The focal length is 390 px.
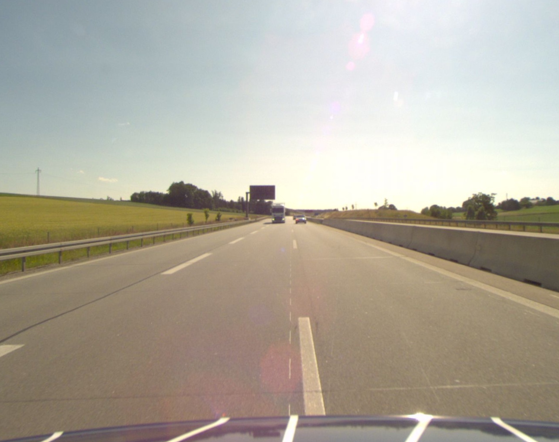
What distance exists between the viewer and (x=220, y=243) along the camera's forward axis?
79.1 ft

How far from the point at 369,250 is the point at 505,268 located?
288 inches

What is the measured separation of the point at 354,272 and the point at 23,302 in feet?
25.3

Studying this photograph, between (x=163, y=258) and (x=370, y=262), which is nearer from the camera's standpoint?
(x=370, y=262)

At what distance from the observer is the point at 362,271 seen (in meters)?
10.8

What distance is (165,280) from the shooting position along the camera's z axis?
10620 millimetres

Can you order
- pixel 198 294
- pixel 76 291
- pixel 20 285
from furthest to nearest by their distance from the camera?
pixel 20 285 > pixel 76 291 > pixel 198 294

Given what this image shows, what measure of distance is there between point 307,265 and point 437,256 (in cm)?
469

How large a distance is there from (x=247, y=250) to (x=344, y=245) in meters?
4.92

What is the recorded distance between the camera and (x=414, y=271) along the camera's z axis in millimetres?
10520

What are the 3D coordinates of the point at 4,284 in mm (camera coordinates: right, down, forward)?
(-7432, 1712, 10994)

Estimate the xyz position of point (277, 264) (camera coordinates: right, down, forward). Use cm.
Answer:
(-1, 145, 1328)

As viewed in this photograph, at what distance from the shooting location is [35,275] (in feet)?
41.5

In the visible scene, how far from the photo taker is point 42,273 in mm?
13002

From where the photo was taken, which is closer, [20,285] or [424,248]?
[20,285]

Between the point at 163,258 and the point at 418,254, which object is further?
the point at 163,258

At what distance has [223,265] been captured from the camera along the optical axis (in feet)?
43.8

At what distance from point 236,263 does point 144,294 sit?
5.26 meters

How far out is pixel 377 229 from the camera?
2406 cm

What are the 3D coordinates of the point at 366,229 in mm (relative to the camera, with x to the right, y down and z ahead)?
(6263, 585, 27890)

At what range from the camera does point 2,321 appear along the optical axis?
6.85 meters

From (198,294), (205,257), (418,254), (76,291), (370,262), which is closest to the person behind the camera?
(198,294)

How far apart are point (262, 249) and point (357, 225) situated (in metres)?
14.4
